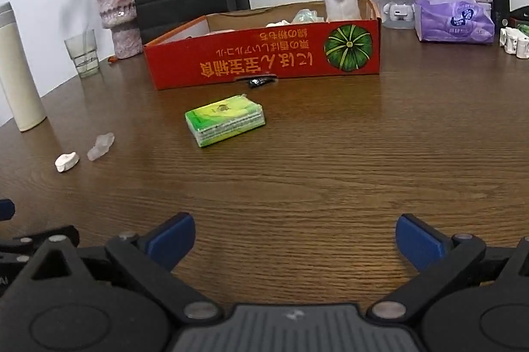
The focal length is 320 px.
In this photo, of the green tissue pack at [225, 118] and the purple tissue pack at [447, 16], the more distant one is the purple tissue pack.
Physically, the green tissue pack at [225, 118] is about 6.8 cm in length.
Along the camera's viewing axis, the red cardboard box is 40.1 cm out.
